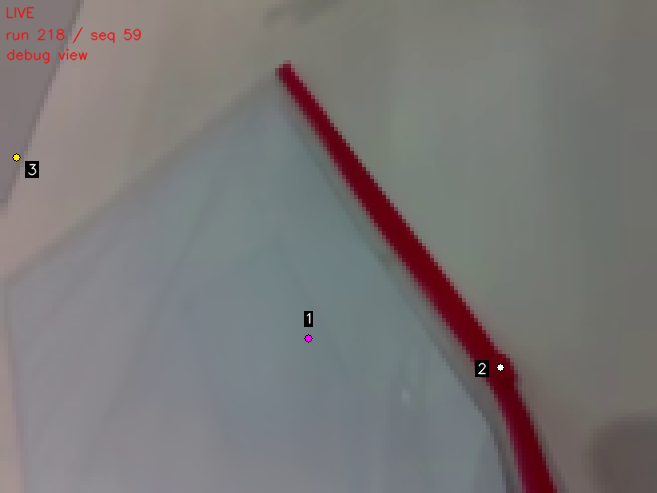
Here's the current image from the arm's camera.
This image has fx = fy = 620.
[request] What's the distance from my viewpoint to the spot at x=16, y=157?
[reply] Around 48.3 cm.
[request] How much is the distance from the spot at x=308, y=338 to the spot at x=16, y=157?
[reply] Around 32.5 cm.
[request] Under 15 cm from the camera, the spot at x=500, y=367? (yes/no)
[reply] No.
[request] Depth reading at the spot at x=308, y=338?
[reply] Around 27.9 cm.
